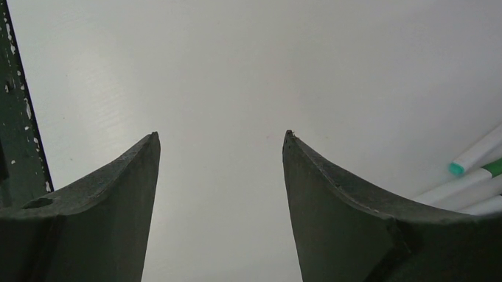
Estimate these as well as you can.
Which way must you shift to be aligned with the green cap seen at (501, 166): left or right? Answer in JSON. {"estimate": "right"}
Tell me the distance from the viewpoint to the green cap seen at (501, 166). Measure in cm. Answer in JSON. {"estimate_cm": 29.3}
